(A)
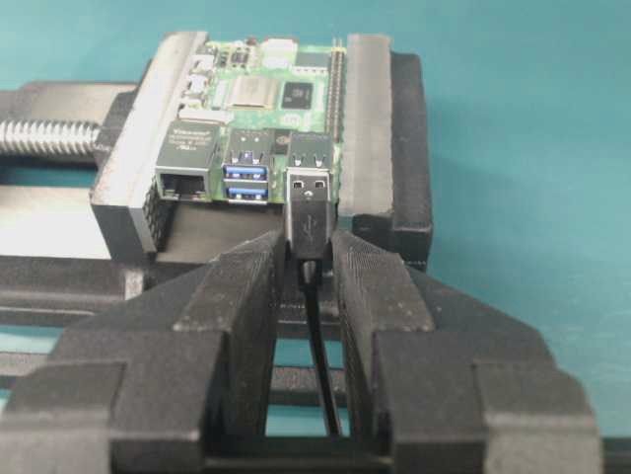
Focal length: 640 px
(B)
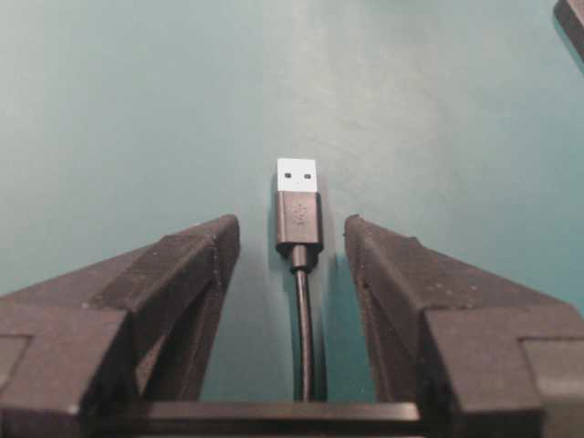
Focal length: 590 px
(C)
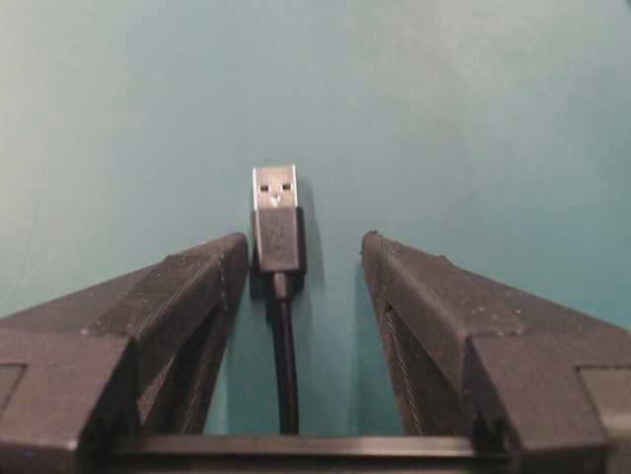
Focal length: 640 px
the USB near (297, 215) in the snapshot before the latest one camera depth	6 inches.
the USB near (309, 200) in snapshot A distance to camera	7 inches.
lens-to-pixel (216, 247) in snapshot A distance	9 inches.
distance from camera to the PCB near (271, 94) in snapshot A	10 inches.
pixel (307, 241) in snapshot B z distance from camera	6 inches.
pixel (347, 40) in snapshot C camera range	6 inches.
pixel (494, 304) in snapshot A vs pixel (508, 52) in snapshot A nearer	Pixel (494, 304) in snapshot A.
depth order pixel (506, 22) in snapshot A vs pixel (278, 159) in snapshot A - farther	Pixel (506, 22) in snapshot A.
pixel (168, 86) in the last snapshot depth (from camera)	6 inches.
